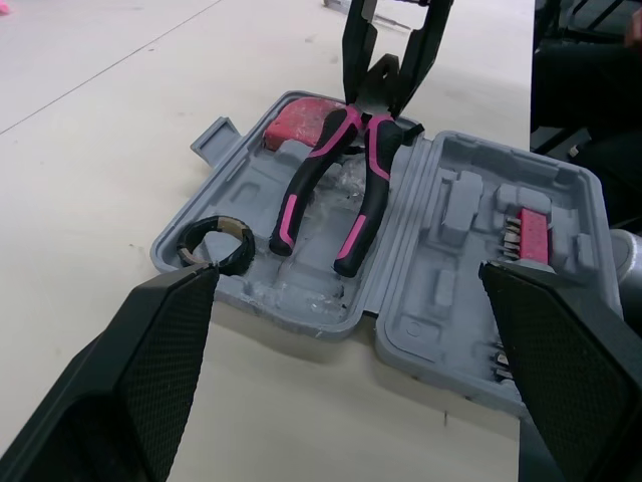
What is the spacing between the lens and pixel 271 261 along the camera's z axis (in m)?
0.23

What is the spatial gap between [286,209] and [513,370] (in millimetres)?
146

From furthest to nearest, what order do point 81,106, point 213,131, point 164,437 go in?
point 81,106
point 213,131
point 164,437

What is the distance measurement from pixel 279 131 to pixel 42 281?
17.8 cm

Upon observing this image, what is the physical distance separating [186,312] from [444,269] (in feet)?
0.59

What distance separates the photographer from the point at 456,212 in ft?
0.82

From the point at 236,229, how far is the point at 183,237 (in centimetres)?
3.0

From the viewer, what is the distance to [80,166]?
28.6 cm

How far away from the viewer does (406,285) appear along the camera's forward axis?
21.7 centimetres

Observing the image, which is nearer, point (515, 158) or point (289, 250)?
point (289, 250)

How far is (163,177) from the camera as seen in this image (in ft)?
0.93

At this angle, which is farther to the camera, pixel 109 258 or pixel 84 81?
pixel 84 81

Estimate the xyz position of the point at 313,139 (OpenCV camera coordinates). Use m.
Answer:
(-0.003, -0.073, 0.287)

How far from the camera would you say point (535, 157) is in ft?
0.95

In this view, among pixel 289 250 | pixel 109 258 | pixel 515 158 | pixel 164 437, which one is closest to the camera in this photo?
pixel 164 437

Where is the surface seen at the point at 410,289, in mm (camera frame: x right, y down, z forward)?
(51, 27, 216)

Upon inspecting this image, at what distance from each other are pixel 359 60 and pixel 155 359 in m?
0.23

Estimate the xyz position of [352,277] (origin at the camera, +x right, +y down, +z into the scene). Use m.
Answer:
(0.020, 0.021, 0.225)

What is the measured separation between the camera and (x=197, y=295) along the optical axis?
8.7cm

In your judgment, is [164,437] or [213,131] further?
[213,131]

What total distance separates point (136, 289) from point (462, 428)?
6.50 inches

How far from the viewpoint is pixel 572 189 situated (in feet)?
0.94

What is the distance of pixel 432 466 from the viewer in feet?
0.56
